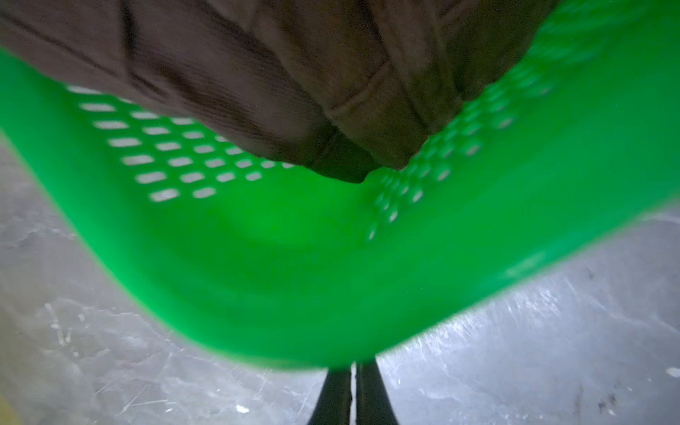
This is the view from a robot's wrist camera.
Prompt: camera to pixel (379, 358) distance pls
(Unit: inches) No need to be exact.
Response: 7

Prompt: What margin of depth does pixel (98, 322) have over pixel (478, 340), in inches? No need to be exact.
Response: 6

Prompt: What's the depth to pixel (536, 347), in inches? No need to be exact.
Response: 5

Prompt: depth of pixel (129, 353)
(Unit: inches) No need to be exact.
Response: 11

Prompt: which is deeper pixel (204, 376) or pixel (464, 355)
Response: pixel (204, 376)

